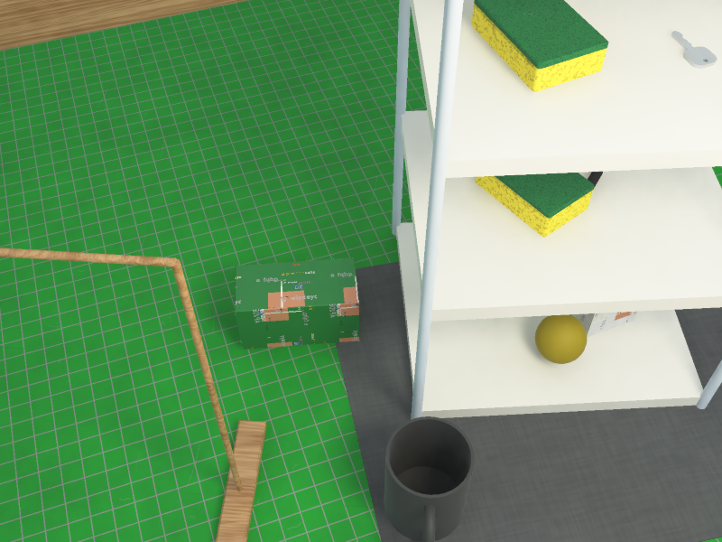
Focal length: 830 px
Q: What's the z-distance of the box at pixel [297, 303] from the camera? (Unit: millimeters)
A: The depth is 926mm.
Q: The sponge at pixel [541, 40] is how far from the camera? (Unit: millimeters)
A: It's roughly 659mm from the lens.
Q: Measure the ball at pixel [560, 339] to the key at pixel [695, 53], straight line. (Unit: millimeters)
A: The distance is about 337mm.
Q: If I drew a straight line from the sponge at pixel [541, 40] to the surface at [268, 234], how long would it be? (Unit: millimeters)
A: Roughly 527mm in a straight line.
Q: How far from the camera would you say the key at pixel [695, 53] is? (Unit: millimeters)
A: It's about 689mm away.
